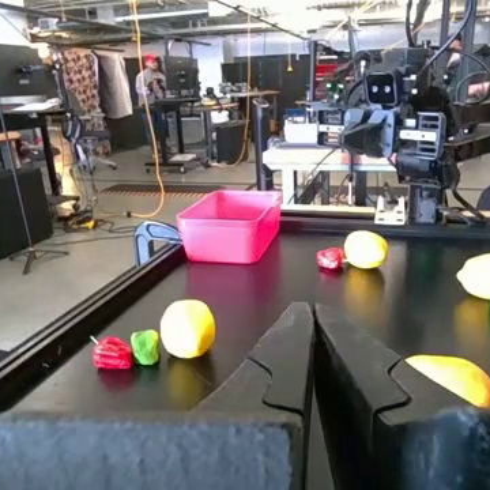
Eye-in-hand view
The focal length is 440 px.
Input: In the real world, how wide is the lemon located at (364, 244)?
Output: about 5.5 cm
Input: The yellow lemon-like fruit located at (188, 320) width?
Output: about 5.0 cm
Input: Which one is more distant from the lens: the lemon located at (364, 244) or the small red pepper located at (113, 353)?
Output: the lemon
